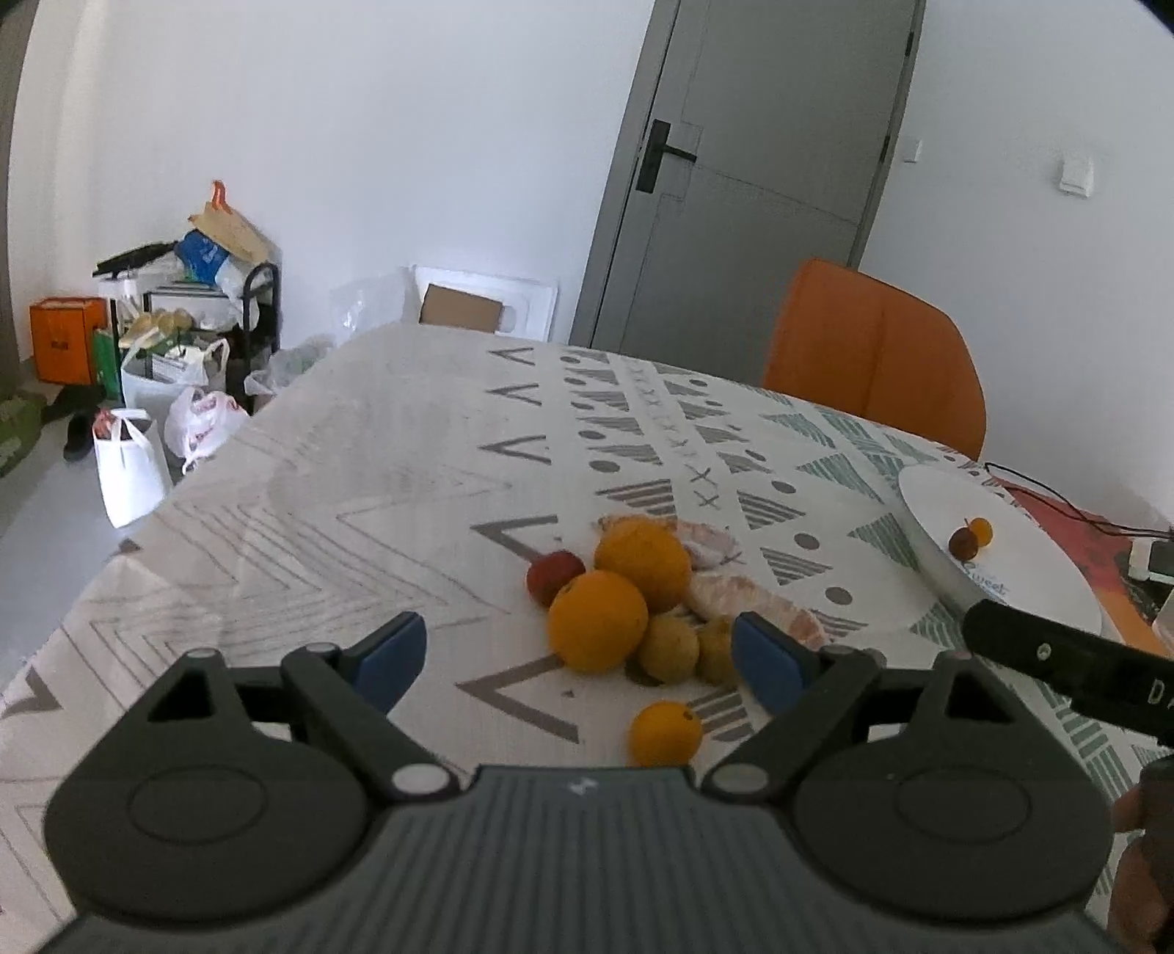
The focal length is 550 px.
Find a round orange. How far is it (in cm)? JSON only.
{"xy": [637, 548], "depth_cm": 22.6}
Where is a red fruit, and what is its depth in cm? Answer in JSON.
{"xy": [548, 574], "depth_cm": 22.5}
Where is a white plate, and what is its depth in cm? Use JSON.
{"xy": [1021, 571], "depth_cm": 33.9}
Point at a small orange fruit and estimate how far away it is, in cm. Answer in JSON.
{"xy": [666, 730], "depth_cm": 16.9}
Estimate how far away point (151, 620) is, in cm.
16.1
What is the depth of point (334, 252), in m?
1.520
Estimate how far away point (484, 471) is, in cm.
30.3
